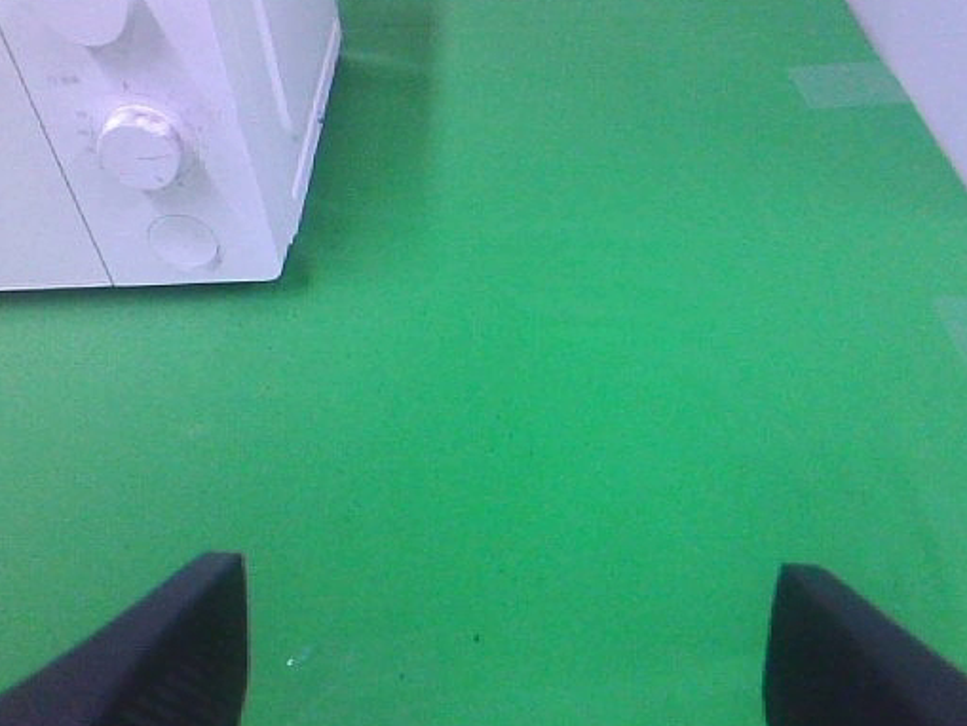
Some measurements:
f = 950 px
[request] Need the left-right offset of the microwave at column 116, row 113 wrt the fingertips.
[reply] left 17.7 cm
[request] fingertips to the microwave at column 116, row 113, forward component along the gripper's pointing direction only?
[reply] roughly 35.9 cm
